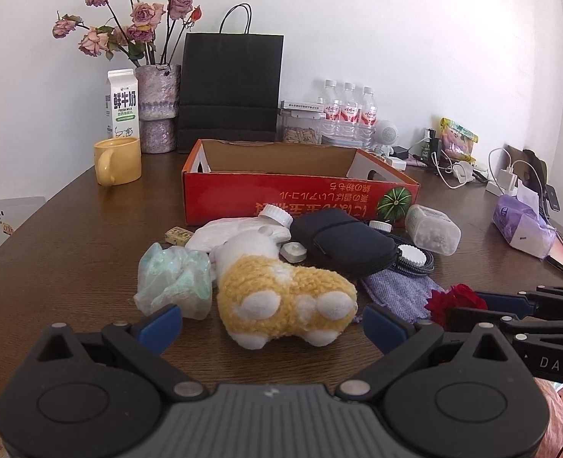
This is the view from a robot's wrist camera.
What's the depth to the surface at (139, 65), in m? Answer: approx. 0.583 meters
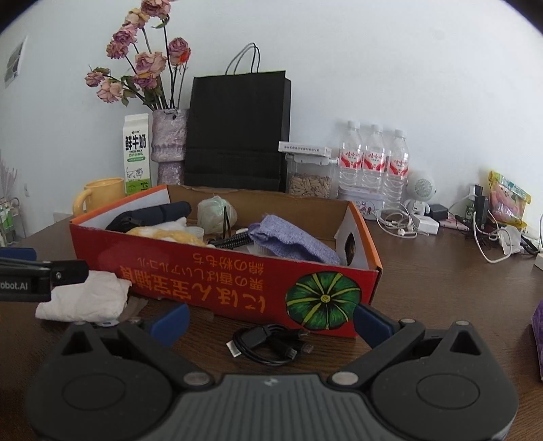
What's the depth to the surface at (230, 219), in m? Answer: approx. 0.390 meters
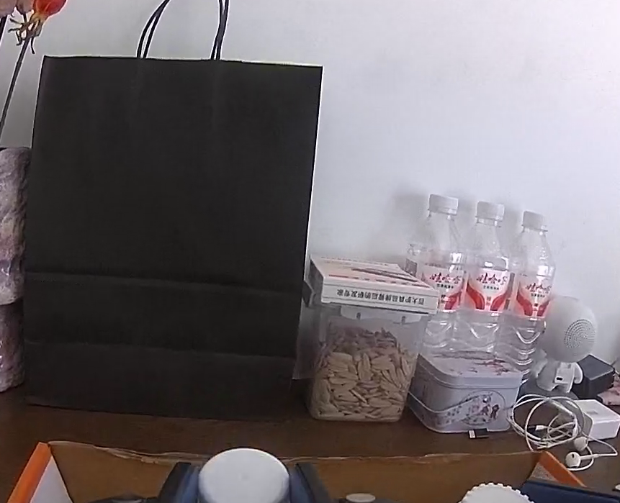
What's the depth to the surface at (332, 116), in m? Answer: approx. 0.584 meters
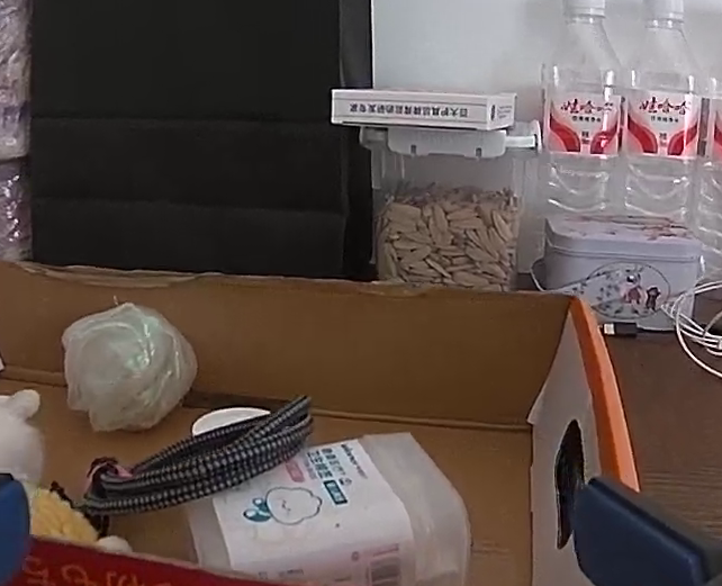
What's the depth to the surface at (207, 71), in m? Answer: approx. 0.579 meters
